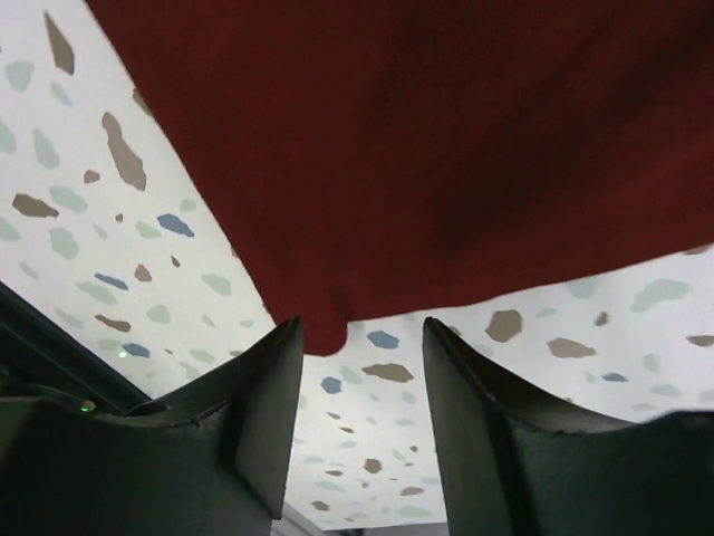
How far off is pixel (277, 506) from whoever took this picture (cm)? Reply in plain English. Seen from the camera, pixel (277, 506) lies at a depth of 10.8 centimetres.
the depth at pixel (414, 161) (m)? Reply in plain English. From where the picture was taken, pixel (414, 161) is about 0.155 metres away.
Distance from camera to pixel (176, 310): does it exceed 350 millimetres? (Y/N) N
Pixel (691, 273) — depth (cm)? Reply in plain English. Pixel (691, 273) lies at roughly 16.9 centimetres from the camera.
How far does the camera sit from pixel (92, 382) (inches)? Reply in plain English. The z-distance from the camera to pixel (92, 382) is 10.6 inches.
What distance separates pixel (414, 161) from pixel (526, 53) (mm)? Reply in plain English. Measured in 3D, the distance from pixel (414, 161) to pixel (526, 53) is 48 millimetres.
